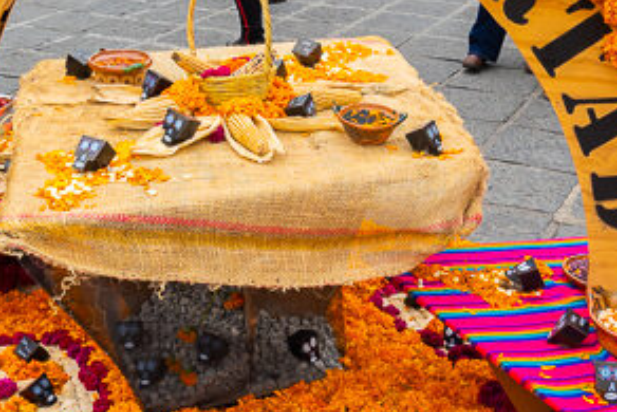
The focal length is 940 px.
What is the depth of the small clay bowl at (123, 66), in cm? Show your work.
Edges: (87, 63), (150, 67)
Physical size: about 21.9 cm
Size in pixels = sqrt((150 - 87)^2 + (67 - 63)^2) = 63 px
Depth = focal length * physical size / size in pixels = 940 * 21.9 / 63 = 326.8 cm
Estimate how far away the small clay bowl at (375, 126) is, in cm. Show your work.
Edges: (336, 116), (406, 116)
Physical size: about 19.9 cm
Size in pixels = 406 - 336 = 70 px
Depth = focal length * physical size / size in pixels = 940 * 19.9 / 70 = 267.2 cm
